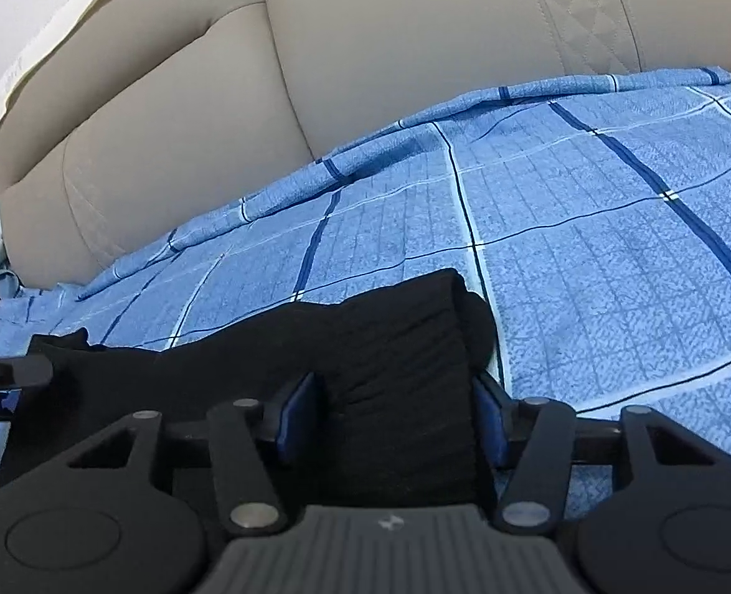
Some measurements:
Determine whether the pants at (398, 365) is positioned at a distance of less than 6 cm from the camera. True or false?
False
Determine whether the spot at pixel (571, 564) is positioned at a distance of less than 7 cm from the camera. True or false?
True
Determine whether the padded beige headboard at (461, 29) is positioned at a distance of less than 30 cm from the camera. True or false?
False
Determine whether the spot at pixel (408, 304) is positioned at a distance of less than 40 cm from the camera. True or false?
True
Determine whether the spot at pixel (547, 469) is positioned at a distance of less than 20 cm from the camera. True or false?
True
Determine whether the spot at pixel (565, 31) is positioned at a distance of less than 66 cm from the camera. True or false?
True
